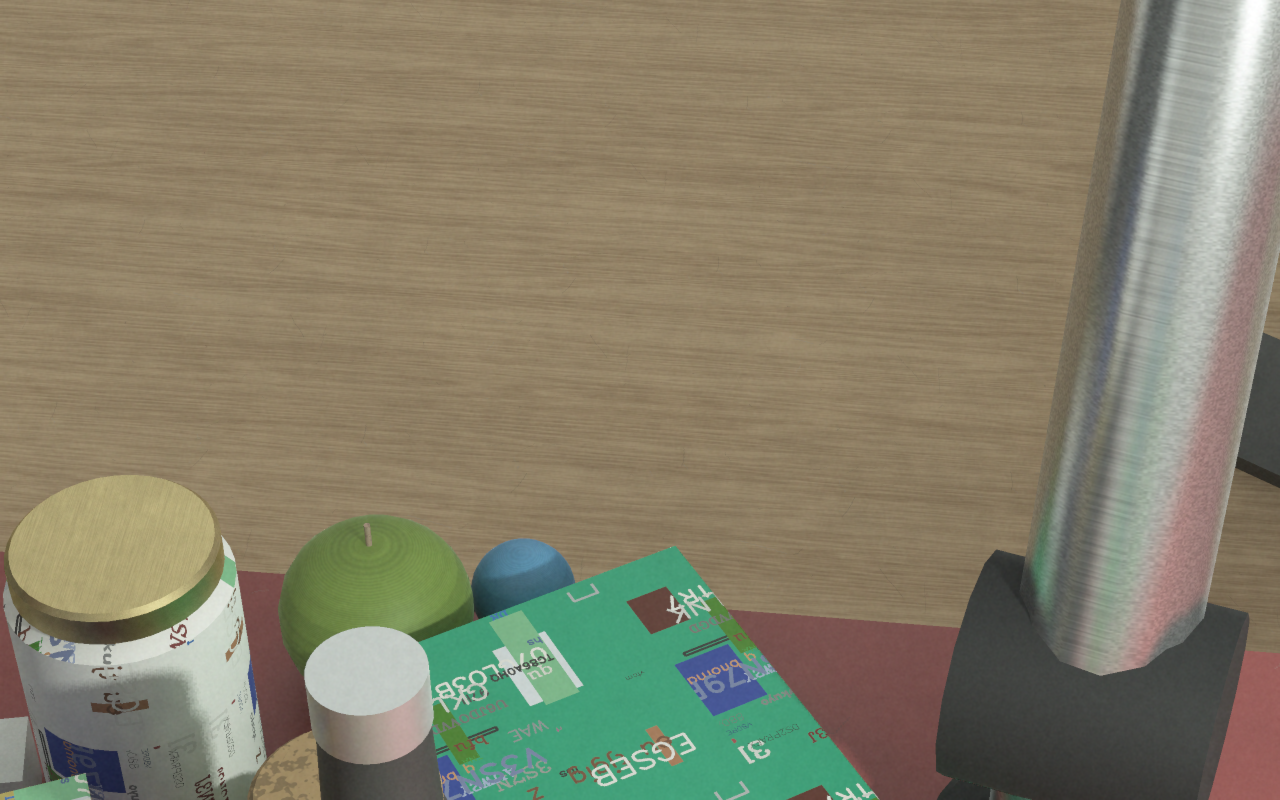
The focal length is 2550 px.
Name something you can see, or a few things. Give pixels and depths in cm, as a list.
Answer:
- jar [134, 642]: 89.0 cm

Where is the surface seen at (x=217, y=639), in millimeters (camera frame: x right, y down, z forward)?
(-151, 85, 911)

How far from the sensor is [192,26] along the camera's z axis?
116.86 inches

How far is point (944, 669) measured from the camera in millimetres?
1031

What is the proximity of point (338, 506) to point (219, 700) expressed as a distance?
4.587 ft

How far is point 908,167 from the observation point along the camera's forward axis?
2721mm

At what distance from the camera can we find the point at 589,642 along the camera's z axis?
0.962 metres

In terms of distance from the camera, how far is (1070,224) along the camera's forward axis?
103.80 inches

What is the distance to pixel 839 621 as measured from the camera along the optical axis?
105.3 cm

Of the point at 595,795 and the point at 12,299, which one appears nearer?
the point at 595,795

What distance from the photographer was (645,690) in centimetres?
94.3

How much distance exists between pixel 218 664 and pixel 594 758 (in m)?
0.139

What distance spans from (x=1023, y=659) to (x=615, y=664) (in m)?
0.179

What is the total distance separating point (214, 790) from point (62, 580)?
107mm

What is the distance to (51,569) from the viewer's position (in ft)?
2.945

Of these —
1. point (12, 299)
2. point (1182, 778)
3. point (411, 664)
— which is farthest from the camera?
point (12, 299)

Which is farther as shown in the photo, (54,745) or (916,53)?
(916,53)

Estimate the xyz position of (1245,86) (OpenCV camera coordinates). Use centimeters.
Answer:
(17.7, -9.2, 74.6)
